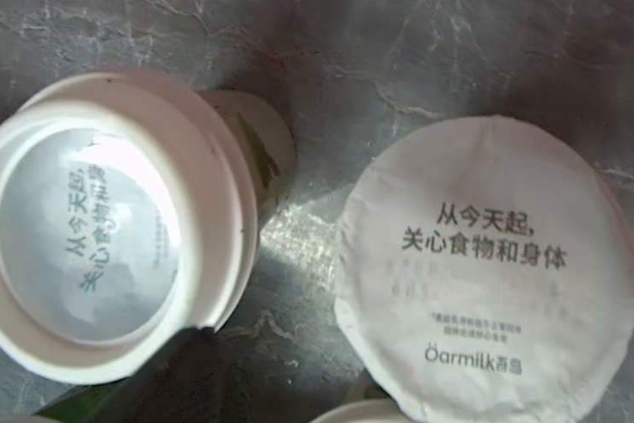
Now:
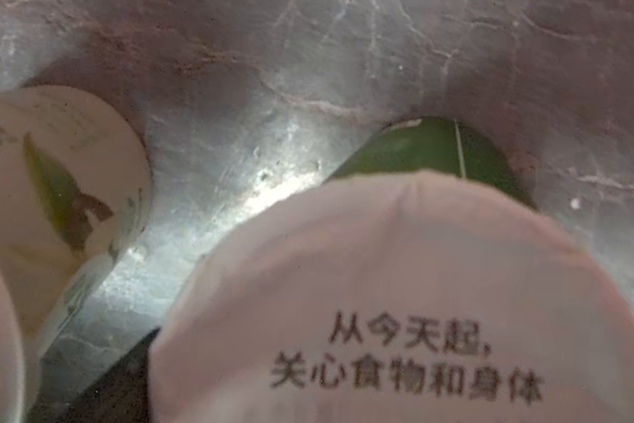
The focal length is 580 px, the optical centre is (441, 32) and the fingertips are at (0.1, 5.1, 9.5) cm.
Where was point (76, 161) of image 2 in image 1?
[263, 134]
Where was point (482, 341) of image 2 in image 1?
[528, 226]
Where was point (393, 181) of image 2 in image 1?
[478, 121]
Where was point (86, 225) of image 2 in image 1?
[269, 175]
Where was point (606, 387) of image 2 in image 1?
[607, 265]
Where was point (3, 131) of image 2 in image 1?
[226, 108]
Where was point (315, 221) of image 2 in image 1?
[432, 144]
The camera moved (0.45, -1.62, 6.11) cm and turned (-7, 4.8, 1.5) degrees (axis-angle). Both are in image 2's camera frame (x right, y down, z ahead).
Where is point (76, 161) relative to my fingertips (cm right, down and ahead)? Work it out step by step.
Same point in image 1: (263, 134)
Lens distortion: small
With the camera's turn undone = (263, 134) rotated by (7, -4.8, -1.5) degrees = (213, 69)
Shift in x = 213 - 76 = 137 px
Pixels from centre = 213 - 441 = -228 px
Depth = (focal length * move right - pixels from centre * move ahead) / shift = (580 * 0.45 - (-228) * 6.11) / 137 = (261 - (-1393.08)) / 137 = 1654.08 / 137 = 12.1 cm
Right of the camera ≈ -7.6 cm
Down from the camera ≈ 2.5 cm
From the fingertips = (right, down, depth) - fingertips = (-7.6, 2.5, 12.1) - (0.1, 5.1, 9.5) = (-7.7, -2.6, 2.6) cm
Between the fingers? no
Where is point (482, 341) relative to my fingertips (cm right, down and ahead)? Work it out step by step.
Same point in image 1: (528, 226)
Lens distortion: small
With the camera's turn undone = (528, 226) rotated by (7, -4.8, -1.5) degrees = (481, 147)
Shift in y = 147 - 341 = -194 px
Pixels from centre = 147 - 32 = 115 px
Depth = (focal length * move down - pixels from centre * move ahead) / shift = (580 * (-1.62) - 115 * 6.11) / (-194) = (-939.6 - 702.65) / (-194) = -1642.25 / (-194) = 8.5 cm
Right of the camera ≈ 0.6 cm
Down from the camera ≈ 4.2 cm
From the fingertips = (right, down, depth) - fingertips = (0.6, 4.2, 8.5) - (0.1, 5.1, 9.5) = (0.5, -0.9, -1.0) cm
Between the fingers? maybe
